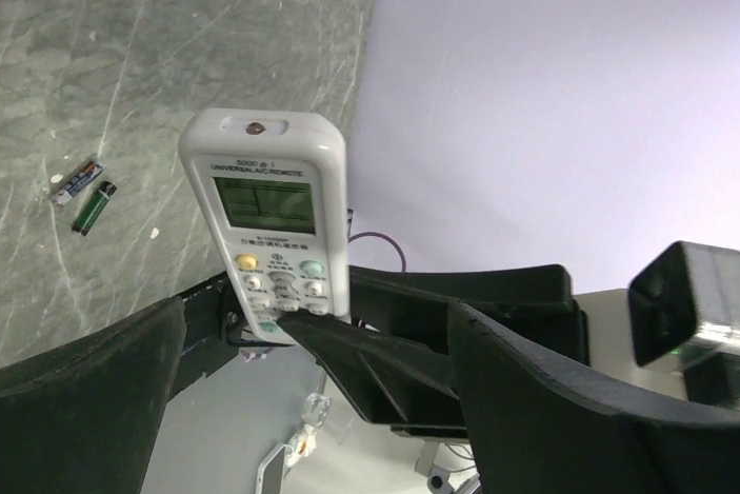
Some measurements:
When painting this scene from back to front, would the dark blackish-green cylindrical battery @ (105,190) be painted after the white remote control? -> no
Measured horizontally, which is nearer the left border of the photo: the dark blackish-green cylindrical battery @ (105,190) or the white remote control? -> the dark blackish-green cylindrical battery
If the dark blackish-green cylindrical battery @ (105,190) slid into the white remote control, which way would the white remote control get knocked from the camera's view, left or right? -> right
